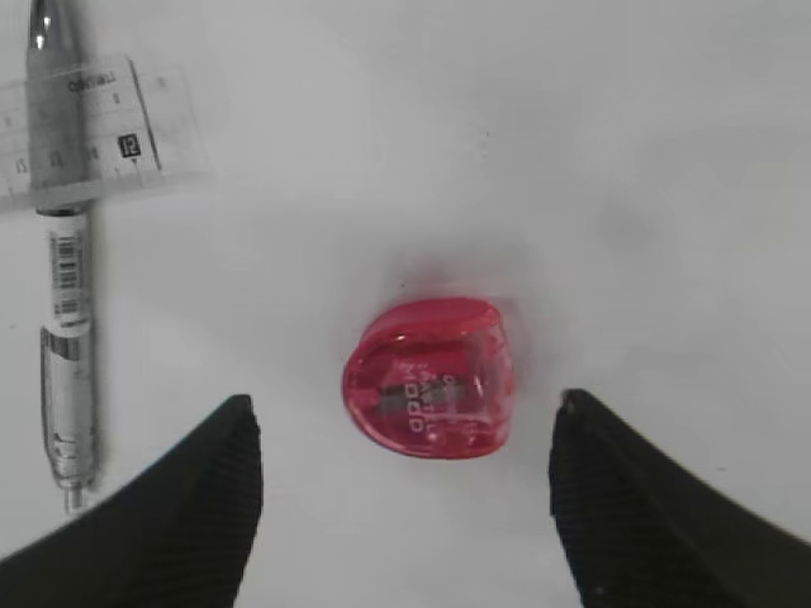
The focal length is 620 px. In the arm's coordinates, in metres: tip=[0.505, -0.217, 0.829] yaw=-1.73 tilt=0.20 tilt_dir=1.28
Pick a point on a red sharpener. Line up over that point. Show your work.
Red sharpener: pixel (431, 375)
Spot straight below the gripper: (421, 349)
Offset right in the image ≈ 0.002 m
Offset up in the image ≈ -0.007 m
Image right, in the arm's axes = (cos(yaw), sin(yaw)) = (cos(-1.73), sin(-1.73)) = (-0.159, -0.987)
Image up, in the arm's axes = (-sin(yaw), cos(yaw)) = (0.987, -0.159)
Move = offset right × image right + offset up × image up = 0.002 × (-0.159, -0.987) + (-0.007) × (0.987, -0.159) = (-0.007, -0.001) m
New position = tip + move = (0.505, -0.217) + (-0.007, -0.001) = (0.498, -0.218) m
Distance to move = √((-0.007)² + (-0.001)²) = 0.007 m
Lined up to begin with (within 0.02 m)? 0.007 < 0.02, so yes
